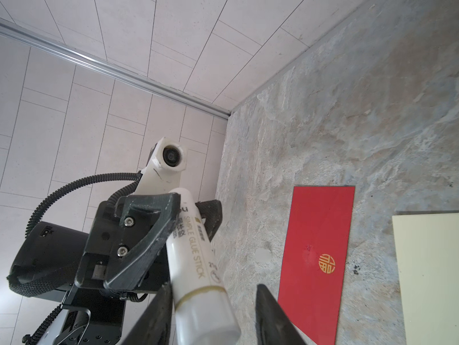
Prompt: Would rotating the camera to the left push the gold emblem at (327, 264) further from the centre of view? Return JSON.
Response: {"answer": "yes"}

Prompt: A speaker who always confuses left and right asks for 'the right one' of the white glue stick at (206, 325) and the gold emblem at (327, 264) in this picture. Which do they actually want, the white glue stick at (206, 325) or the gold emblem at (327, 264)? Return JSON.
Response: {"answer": "the white glue stick"}

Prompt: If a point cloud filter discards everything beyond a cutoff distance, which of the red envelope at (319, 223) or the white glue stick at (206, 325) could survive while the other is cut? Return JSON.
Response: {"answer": "the white glue stick"}

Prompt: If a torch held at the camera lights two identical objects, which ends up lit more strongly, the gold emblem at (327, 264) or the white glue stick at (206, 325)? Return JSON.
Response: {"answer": "the white glue stick"}

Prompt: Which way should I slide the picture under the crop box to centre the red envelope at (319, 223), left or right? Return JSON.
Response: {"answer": "left"}

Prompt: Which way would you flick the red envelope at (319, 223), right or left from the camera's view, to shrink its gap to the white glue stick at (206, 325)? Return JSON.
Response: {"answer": "left"}

